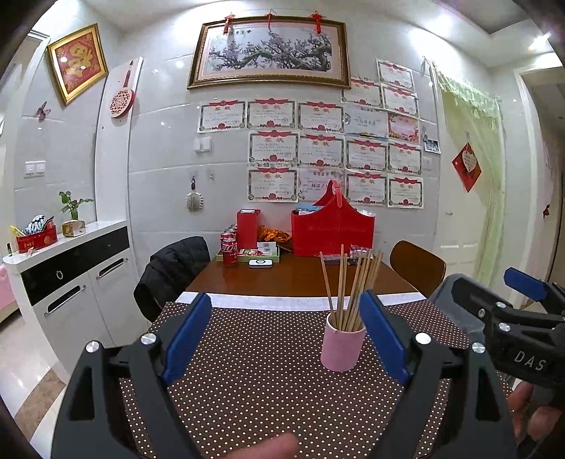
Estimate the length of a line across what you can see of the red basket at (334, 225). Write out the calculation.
Actual size: about 36.5 cm
Edge pixels: (291, 220), (365, 215)
Apparent size = sqrt((365 - 291)^2 + (220 - 215)^2) = 74 px
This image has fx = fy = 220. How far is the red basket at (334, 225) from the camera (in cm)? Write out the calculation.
Distance = focal length * actual size / apparent size = 220 * 36.5 / 74 = 108.5 cm
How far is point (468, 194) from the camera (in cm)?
130.9
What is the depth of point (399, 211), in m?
1.225
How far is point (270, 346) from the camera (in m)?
0.450
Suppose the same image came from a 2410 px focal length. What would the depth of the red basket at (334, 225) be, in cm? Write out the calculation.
Distance = focal length * actual size / apparent size = 2410 * 36.5 / 74 = 1188.7 cm
